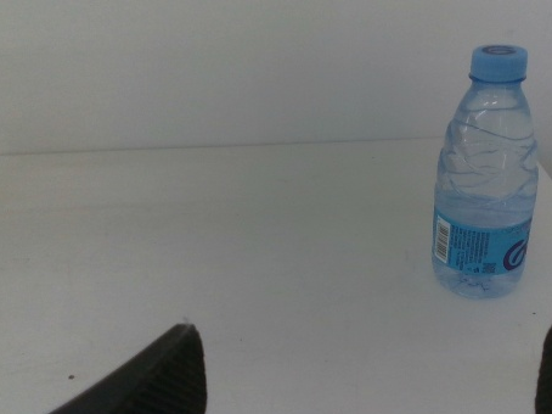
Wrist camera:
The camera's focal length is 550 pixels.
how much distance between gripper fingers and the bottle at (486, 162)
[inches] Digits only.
9.7

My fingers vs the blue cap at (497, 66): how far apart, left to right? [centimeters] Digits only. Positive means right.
8.0

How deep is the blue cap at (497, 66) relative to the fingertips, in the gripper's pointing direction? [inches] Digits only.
8.7

